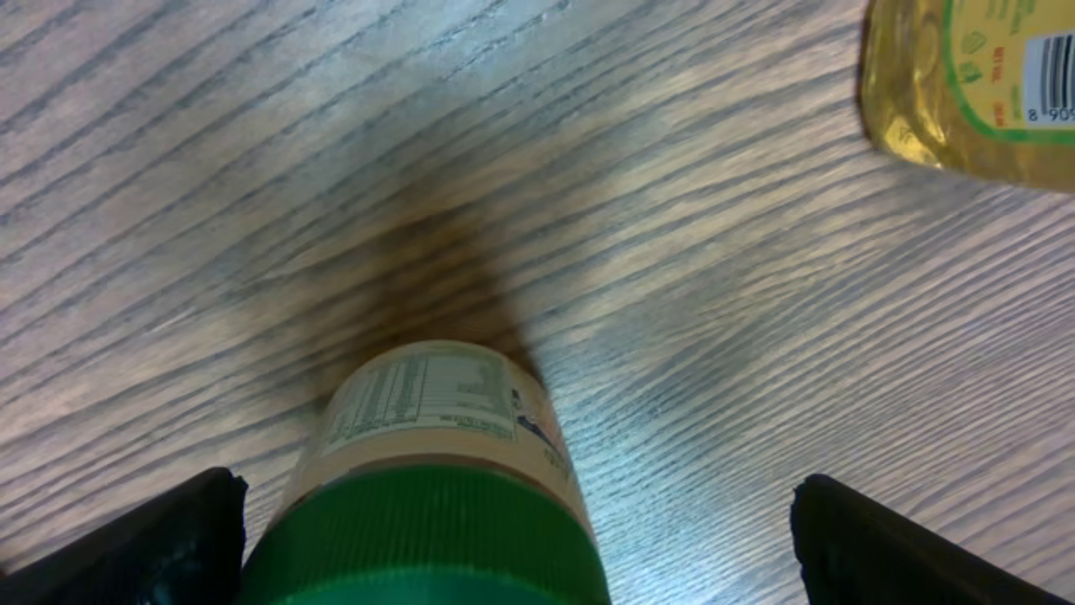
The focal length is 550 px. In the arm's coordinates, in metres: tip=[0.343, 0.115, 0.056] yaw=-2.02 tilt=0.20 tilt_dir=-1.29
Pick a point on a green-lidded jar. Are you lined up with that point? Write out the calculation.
Green-lidded jar: pixel (430, 515)
Where the gripper would land: (531, 499)
Gap right in the picture ~ -0.016 m
Gap up in the picture ~ 0.009 m, ignoring height (the point only appears below the landing spot because of the viewpoint)
Picture right, in the arm's axes = (cos(yaw), sin(yaw)) = (cos(-2.02), sin(-2.02)) = (-0.434, -0.901)
Picture up, in the arm's axes = (-sin(yaw), cos(yaw)) = (0.901, -0.434)
Move = gap right * picture right + gap up * picture up = -0.016 * (-0.434, -0.901) + 0.009 * (0.901, -0.434) = (0.015, 0.011) m
Target = tip + move = (0.343, 0.115) + (0.015, 0.011) = (0.358, 0.126) m
Length of the move = sqrt(0.015**2 + 0.011**2) = 0.019 m
Lined up (within 0.02 m)? 0.019 < 0.02, so yes
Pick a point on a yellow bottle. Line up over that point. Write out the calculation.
Yellow bottle: pixel (968, 59)
Where the gripper would land: (531, 499)
Gap right in the picture ~ 0.102 m
Gap up in the picture ~ 0.077 m
Picture right, in the arm's axes = (cos(yaw), sin(yaw)) = (cos(-2.02), sin(-2.02)) = (-0.434, -0.901)
Picture up, in the arm's axes = (-sin(yaw), cos(yaw)) = (0.901, -0.434)
Move = gap right * picture right + gap up * picture up = 0.102 * (-0.434, -0.901) + 0.077 * (0.901, -0.434) = (0.025, -0.125) m
Target = tip + move = (0.343, 0.115) + (0.025, -0.125) = (0.368, -0.010) m
Length of the move = sqrt(0.025**2 + (-0.125)**2) = 0.127 m
Lined up already (within 0.02 m)? 0.127 >= 0.02, so no
